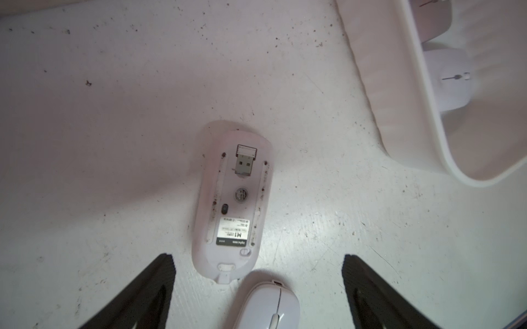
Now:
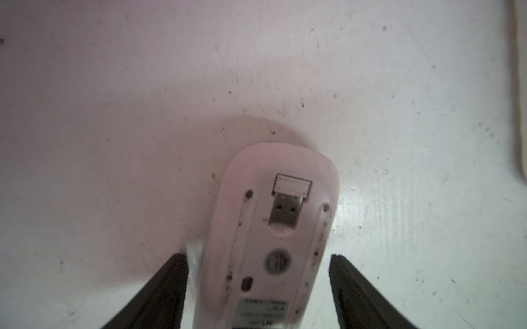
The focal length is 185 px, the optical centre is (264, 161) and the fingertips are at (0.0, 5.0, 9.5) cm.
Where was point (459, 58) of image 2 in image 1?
[335, 88]
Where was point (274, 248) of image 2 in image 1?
[239, 186]
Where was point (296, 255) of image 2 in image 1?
[252, 190]
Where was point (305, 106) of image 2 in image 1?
[254, 114]
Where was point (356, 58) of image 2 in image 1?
[280, 89]
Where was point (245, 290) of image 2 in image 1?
[224, 212]
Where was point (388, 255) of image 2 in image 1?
[317, 205]
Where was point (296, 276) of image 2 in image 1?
[252, 203]
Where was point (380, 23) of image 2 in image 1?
[290, 72]
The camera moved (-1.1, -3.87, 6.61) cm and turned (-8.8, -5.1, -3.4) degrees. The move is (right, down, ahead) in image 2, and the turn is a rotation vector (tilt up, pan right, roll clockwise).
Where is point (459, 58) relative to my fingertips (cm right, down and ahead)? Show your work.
In image 1: (335, 88)
Lens distortion: small
With the camera's turn undone = (335, 88) rotated by (8.8, 5.1, 3.4) degrees = (367, 54)
Shift in x = 367 - 459 = -92 px
Pixels from centre = 367 - 264 = 103 px
Depth = (focal length * move right - pixels from centre * move ahead) / shift = (185 * (-1.1) - 103 * 6.61) / (-92) = (-203.5 - 680.83) / (-92) = -884.33 / (-92) = 9.6 cm
Right of the camera ≈ 10.2 cm
Down from the camera ≈ -5.0 cm
From the fingertips = (right, down, depth) - fingertips = (10.2, -5.0, 9.6) - (0.0, 5.0, 9.5) = (10.2, -10.0, 0.1) cm
Would the fingertips close on that exact spot? no
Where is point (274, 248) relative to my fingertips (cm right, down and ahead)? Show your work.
In image 1: (239, 186)
Lens distortion: small
With the camera's turn undone = (239, 186) rotated by (8.8, 5.1, 3.4) degrees = (255, 156)
Shift in y = 156 - 248 = -92 px
Pixels from centre = 156 - 161 = -5 px
Depth = (focal length * move down - pixels from centre * move ahead) / shift = (185 * (-3.87) - (-5) * 6.61) / (-92) = (-715.95 - (-33.05)) / (-92) = -682.9 / (-92) = 7.4 cm
Right of the camera ≈ 0.4 cm
Down from the camera ≈ 3.3 cm
From the fingertips = (right, down, depth) - fingertips = (0.4, 3.3, 7.4) - (0.0, 5.0, 9.5) = (0.4, -1.7, -2.1) cm
Would the fingertips close on that exact spot? no
